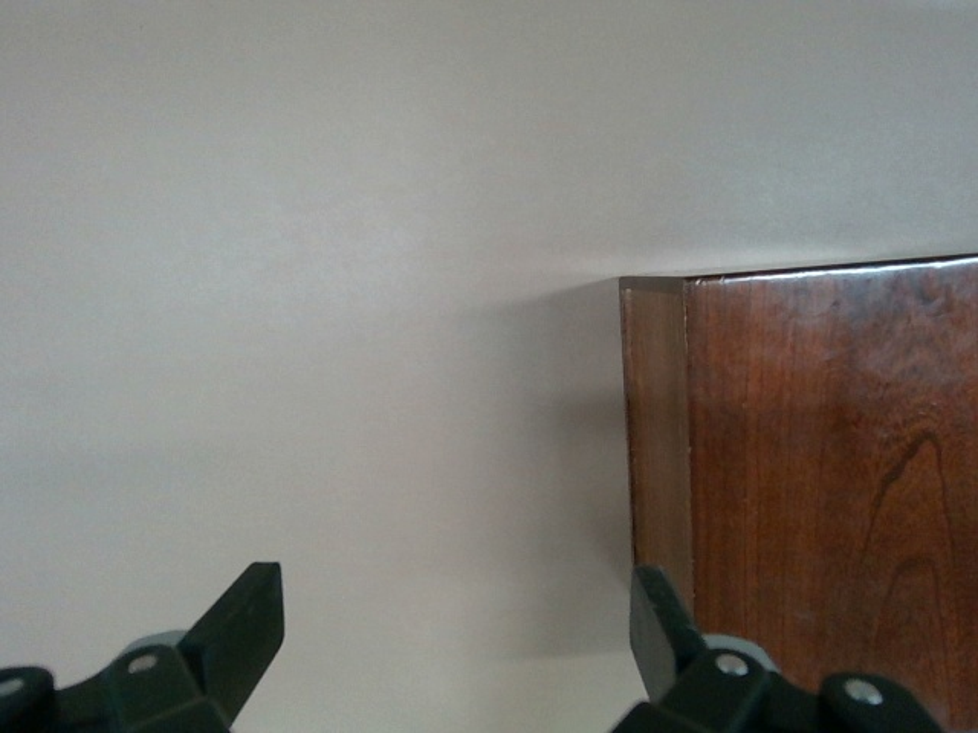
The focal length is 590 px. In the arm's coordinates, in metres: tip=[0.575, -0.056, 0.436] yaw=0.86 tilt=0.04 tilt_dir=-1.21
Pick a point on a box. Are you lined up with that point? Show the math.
Box: at (810, 475)
Going straight down, the gripper lands at: (492, 380)
Offset right in the image ~ 0.217 m
Offset up in the image ~ -0.040 m
Image right, in the arm's axes = (cos(yaw), sin(yaw)) = (cos(0.86), sin(0.86)) = (0.652, 0.758)
Image up, in the arm's axes = (-sin(yaw), cos(yaw)) = (-0.758, 0.652)
Move = offset right * image right + offset up * image up = 0.217 * (0.652, 0.758) + (-0.040) * (-0.758, 0.652) = (0.172, 0.138) m
New position = tip + move = (0.575, -0.056) + (0.172, 0.138) = (0.747, 0.082) m
Distance to move = sqrt(0.172**2 + 0.138**2) = 0.221 m
Lined up (within 0.02 m)? 0.221 >= 0.02, so no
